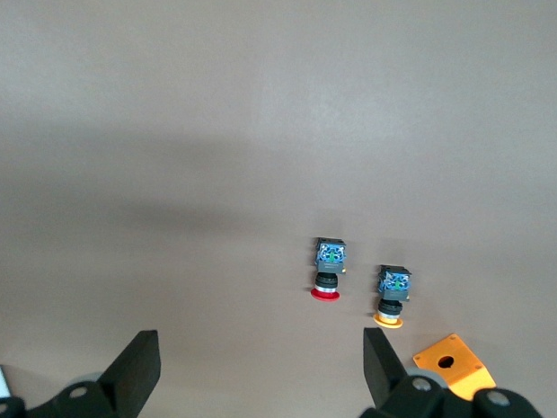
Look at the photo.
depth of the surface at <207, 56>	39.9 centimetres
distance camera to the surface at <18, 276>	46.0 centimetres
front-most of the surface at <291, 43>, the surface at <32, 375>	the surface at <291, 43>
est. distance the surface at <207, 56> to the surface at <92, 272>	31.3 centimetres
the surface at <208, 204> range from camera	44.1 centimetres
